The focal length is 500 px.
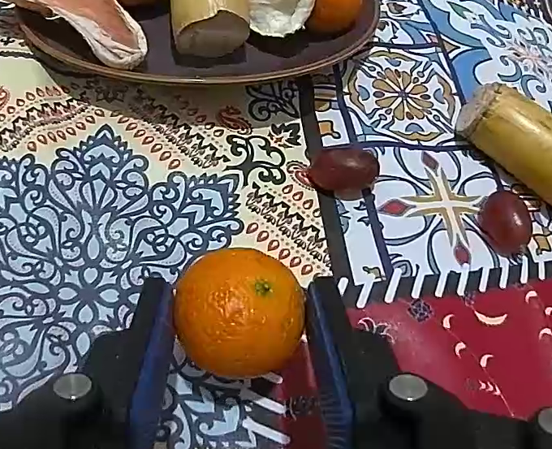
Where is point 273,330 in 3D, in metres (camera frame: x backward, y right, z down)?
(-0.113, 0.000, 0.024)

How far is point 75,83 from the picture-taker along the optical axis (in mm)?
209

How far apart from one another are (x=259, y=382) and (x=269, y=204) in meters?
0.071

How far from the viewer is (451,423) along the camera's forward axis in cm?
7.1

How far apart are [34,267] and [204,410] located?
7.5 centimetres

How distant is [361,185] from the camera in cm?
19.7

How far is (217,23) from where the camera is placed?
0.194 m

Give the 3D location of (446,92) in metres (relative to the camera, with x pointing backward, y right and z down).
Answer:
(-0.240, 0.089, -0.066)

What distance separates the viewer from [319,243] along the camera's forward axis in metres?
0.187

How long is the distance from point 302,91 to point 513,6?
0.204 m

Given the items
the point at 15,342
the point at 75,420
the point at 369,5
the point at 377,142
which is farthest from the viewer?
the point at 369,5

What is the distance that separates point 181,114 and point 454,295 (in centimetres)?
13.3

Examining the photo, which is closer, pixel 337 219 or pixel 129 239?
pixel 129 239

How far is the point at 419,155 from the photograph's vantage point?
0.215 meters

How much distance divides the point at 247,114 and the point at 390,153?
0.065 meters

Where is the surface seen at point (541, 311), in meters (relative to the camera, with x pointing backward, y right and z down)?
(-0.179, 0.106, 0.037)

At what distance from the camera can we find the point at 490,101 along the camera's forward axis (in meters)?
0.202

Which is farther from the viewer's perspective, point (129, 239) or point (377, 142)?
point (377, 142)

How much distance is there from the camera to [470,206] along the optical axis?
8.02 inches

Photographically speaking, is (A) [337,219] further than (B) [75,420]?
Yes

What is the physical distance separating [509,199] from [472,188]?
0.021 meters

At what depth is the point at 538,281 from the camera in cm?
18.6

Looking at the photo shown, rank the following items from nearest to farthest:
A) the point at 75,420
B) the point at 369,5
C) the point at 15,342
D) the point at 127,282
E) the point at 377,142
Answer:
the point at 75,420
the point at 15,342
the point at 127,282
the point at 377,142
the point at 369,5
